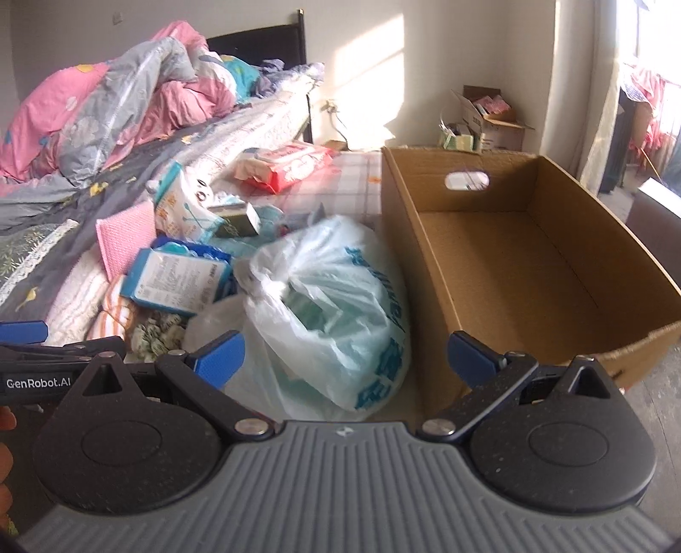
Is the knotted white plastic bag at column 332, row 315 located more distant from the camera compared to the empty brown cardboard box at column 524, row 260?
Nope
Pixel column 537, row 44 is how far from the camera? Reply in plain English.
The distance between the lens and pixel column 537, row 44 is 119.9 cm.
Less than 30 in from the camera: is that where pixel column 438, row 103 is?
Nope
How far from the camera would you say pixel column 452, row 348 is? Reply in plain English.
From the lens, pixel column 452, row 348 is about 11.4 cm away.
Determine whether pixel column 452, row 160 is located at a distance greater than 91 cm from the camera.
Nope
